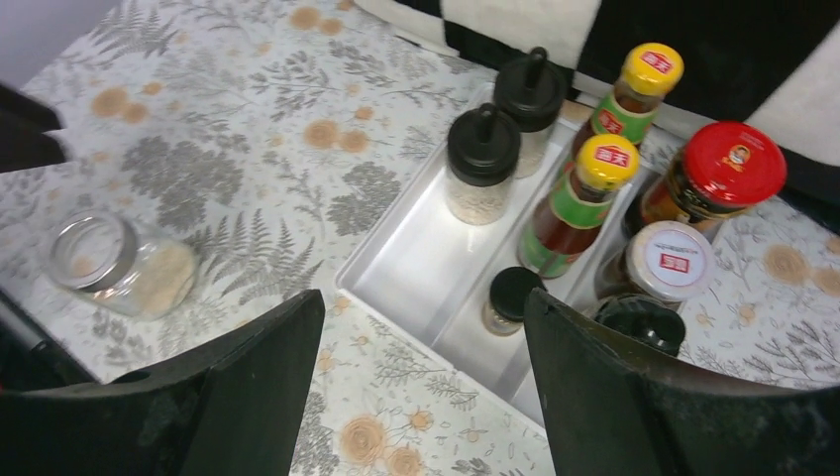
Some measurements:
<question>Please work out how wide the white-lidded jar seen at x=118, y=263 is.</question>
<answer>~75 mm</answer>
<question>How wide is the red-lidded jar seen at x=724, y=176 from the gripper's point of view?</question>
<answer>~61 mm</answer>
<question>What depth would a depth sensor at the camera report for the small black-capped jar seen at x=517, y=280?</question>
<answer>~306 mm</answer>
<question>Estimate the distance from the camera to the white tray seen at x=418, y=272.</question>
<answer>~425 mm</answer>
